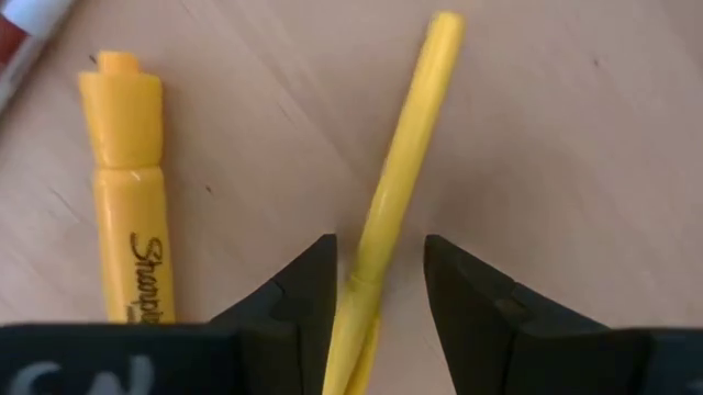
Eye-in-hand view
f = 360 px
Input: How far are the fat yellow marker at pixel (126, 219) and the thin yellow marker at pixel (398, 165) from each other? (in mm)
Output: around 73 mm
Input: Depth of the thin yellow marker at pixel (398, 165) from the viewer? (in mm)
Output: around 97 mm
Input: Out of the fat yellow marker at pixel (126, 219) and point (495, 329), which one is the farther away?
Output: the fat yellow marker at pixel (126, 219)
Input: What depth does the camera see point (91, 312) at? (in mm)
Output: around 115 mm
